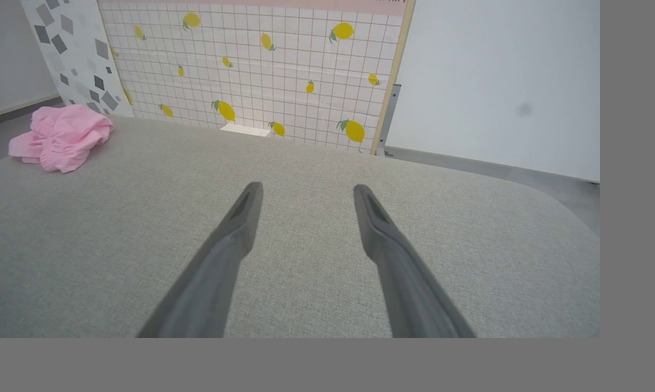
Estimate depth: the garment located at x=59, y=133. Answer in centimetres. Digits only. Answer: 37.3
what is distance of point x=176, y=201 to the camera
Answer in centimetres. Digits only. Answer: 31.8
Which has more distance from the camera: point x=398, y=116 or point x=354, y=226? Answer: point x=398, y=116
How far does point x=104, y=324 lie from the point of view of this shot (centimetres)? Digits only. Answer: 20.1
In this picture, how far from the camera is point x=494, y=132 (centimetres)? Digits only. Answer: 99.4
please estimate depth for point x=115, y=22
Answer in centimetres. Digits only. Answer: 97.9
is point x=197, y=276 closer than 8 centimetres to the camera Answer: Yes.
